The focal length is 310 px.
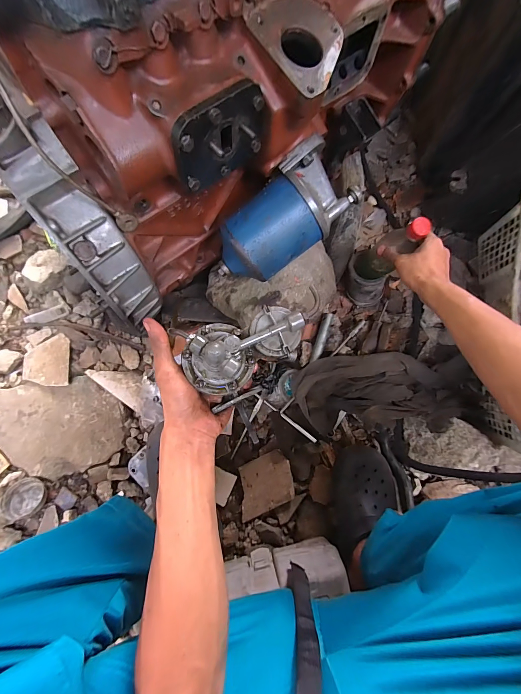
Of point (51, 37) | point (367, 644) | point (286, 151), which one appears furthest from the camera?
point (286, 151)

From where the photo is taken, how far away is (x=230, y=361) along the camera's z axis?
31.4cm

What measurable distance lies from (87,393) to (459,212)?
90.3 cm

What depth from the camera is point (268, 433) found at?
0.668 meters

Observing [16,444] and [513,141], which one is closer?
[513,141]

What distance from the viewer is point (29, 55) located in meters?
0.275

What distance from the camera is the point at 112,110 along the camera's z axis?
0.966 ft

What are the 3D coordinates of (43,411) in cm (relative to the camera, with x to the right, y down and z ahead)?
(-46.2, 14.0, 66.1)

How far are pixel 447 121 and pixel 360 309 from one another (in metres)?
0.422

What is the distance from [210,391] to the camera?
1.087 feet

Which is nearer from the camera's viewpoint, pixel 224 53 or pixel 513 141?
pixel 224 53

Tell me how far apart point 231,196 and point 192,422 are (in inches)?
14.22

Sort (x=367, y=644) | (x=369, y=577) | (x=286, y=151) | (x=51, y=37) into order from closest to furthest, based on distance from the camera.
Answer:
(x=51, y=37) → (x=367, y=644) → (x=286, y=151) → (x=369, y=577)

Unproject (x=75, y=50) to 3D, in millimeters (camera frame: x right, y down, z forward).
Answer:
(-154, -247, 261)

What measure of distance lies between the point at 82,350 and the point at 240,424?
0.405 meters

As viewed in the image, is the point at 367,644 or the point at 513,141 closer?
the point at 367,644

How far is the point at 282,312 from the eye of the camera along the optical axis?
0.345 metres

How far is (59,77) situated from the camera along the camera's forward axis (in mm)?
280

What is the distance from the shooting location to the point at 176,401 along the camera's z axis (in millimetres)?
319

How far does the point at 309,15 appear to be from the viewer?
335 millimetres

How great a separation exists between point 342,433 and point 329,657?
0.387 metres

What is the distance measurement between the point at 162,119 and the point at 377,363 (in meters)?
0.537

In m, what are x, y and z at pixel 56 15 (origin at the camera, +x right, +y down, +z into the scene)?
(-0.155, -0.251, 0.238)
